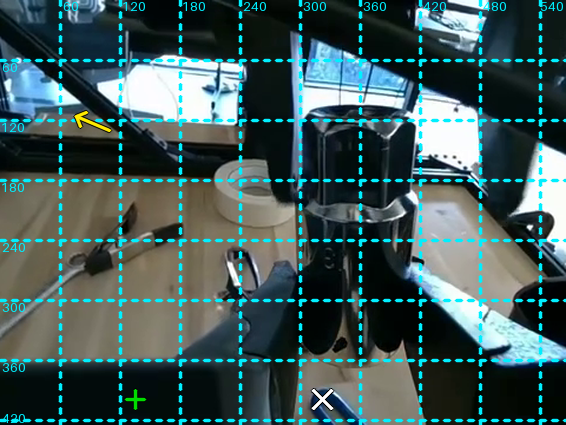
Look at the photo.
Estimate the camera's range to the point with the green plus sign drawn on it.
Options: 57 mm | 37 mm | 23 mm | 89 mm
37 mm
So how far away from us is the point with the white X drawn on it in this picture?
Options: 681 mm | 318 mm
318 mm
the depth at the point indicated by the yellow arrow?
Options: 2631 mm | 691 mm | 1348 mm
691 mm
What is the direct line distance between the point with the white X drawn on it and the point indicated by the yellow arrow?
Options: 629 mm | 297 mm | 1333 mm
629 mm
